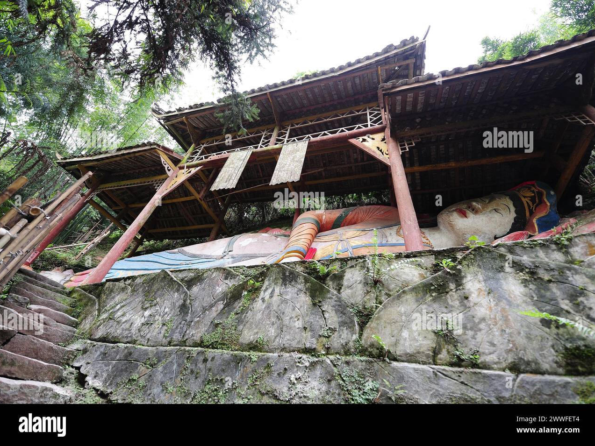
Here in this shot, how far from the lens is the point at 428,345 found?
1715mm

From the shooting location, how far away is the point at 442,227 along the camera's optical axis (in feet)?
17.6

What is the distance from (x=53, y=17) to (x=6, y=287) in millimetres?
3140

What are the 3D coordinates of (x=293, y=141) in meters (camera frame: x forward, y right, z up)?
(6.42, -0.10, 2.08)

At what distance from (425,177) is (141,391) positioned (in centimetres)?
644

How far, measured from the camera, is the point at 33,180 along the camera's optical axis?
5.78 m

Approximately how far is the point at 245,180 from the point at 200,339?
6.55 meters

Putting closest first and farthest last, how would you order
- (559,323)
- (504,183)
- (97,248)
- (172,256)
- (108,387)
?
(559,323) < (108,387) < (504,183) < (172,256) < (97,248)

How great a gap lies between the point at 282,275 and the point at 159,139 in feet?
53.9

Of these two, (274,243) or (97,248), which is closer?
(274,243)

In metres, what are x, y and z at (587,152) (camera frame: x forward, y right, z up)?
(4.17, 4.82, 1.17)

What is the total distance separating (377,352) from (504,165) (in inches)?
226

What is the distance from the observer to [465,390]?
4.86ft

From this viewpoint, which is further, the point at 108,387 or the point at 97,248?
the point at 97,248

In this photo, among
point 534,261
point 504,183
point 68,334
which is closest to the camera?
point 534,261

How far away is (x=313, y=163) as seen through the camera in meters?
7.42

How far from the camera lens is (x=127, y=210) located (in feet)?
29.4

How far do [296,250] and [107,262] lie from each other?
3.60 m

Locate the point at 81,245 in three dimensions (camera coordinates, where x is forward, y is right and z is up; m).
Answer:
(10.49, -8.88, -0.92)

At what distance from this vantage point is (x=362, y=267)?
2330 millimetres

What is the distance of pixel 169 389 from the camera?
2067 mm

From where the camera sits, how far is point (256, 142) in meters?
7.48

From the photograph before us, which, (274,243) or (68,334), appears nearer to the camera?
(68,334)
